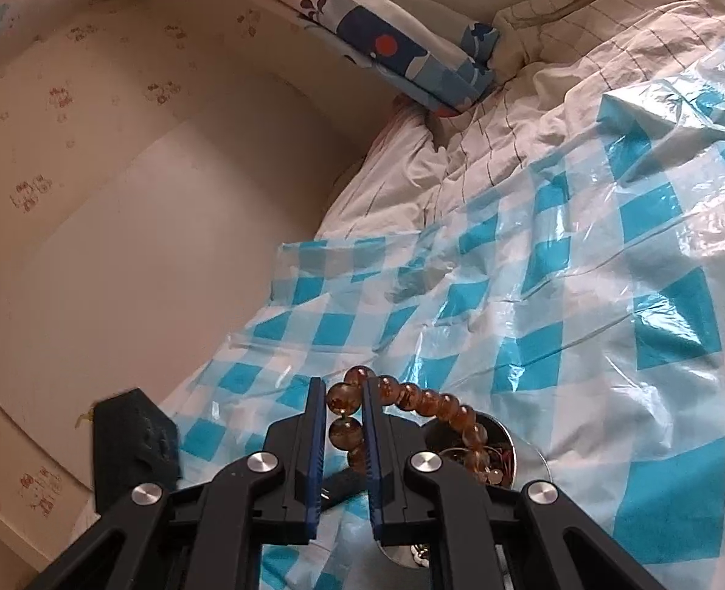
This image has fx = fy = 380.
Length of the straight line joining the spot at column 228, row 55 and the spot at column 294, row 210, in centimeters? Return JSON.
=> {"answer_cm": 70.3}
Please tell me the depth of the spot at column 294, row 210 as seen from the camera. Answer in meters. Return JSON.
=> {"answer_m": 1.043}
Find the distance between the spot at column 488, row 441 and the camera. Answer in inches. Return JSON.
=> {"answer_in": 7.2}
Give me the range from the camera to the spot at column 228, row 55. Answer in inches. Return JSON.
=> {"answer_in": 43.3}
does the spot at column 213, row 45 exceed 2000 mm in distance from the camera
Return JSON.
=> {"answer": false}
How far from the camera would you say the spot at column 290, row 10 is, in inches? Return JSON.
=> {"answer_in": 29.0}
